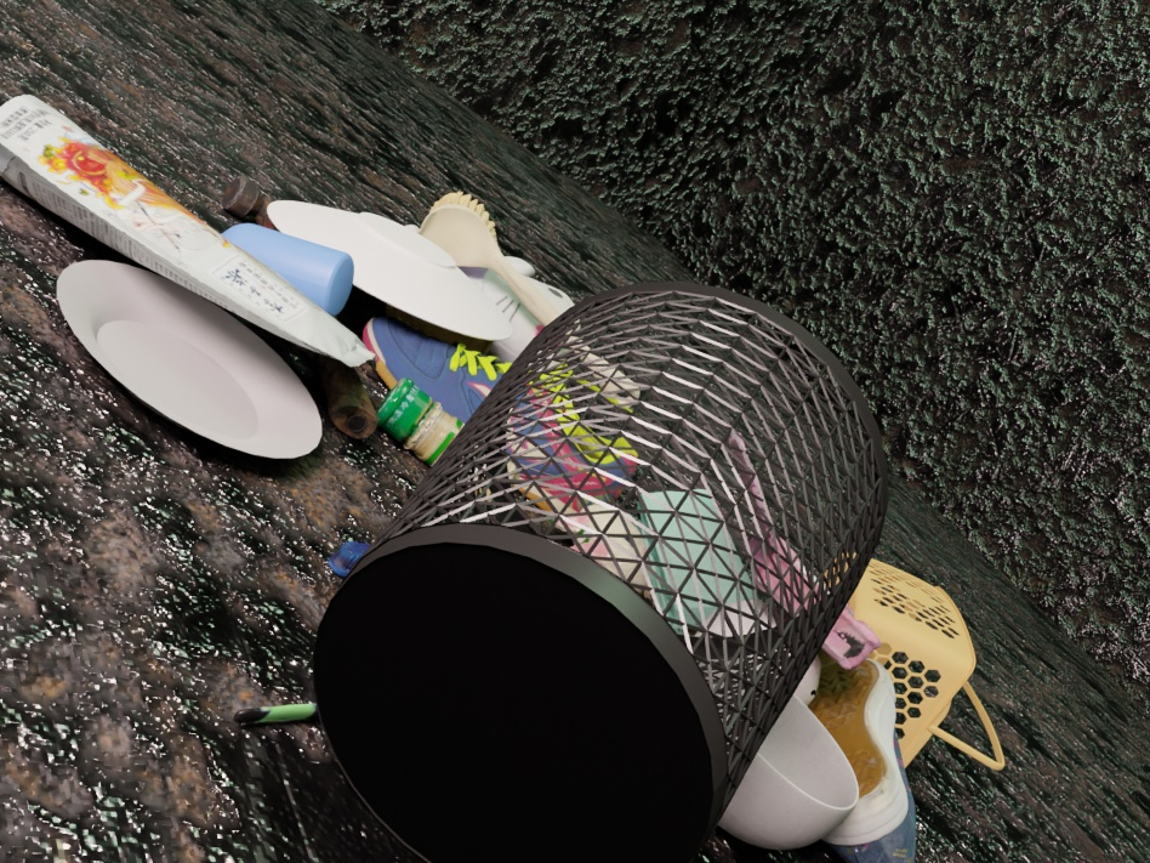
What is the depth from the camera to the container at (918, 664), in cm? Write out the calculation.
Edge pixels: (870, 560), (1001, 769)
Actual span across the line of sight ~ 21.1 cm
Span in the image = sqrt((1001 - 870)**2 + (769 - 560)**2) = 247 px
Focal length ~ 1110 px
Depth = focal length * actual span / span in the image = 1110 * 21.1 / 247 = 94.8 cm
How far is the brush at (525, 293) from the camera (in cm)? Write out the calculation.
Edge pixels: (456, 191), (616, 402)
Actual span across the line of sight ~ 24.5 cm
Span in the image = sqrt((616 - 456)**2 + (402 - 191)**2) = 265 px
Depth = focal length * actual span / span in the image = 1110 * 24.5 / 265 = 102.6 cm
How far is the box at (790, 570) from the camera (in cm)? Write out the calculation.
Edge pixels: (727, 442), (872, 653)
Actual span across the line of sight ~ 19.3 cm
Span in the image = sqrt((872 - 727)**2 + (653 - 442)**2) = 256 px
Depth = focal length * actual span / span in the image = 1110 * 19.3 / 256 = 83.7 cm
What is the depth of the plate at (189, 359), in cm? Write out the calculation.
Edge pixels: (60, 274), (317, 446)
Actual span across the line of sight ~ 18.1 cm
Span in the image = sqrt((317 - 60)**2 + (446 - 274)**2) = 309 px
Depth = focal length * actual span / span in the image = 1110 * 18.1 / 309 = 65.0 cm
